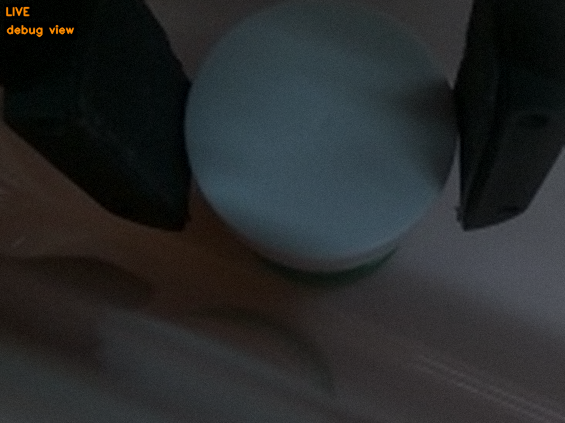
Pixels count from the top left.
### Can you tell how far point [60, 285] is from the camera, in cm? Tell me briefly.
I'd estimate 15.7 centimeters.

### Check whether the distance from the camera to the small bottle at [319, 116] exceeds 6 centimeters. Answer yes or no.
Yes.

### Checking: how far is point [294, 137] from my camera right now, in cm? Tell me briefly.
That's 8.8 centimeters.

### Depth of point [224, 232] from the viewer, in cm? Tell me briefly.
Somewhere near 15.6 centimeters.

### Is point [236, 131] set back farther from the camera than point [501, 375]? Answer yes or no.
No.

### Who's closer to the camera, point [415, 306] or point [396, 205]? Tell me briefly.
Closer: point [396, 205]

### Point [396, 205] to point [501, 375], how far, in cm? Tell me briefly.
They're about 7.7 centimeters apart.

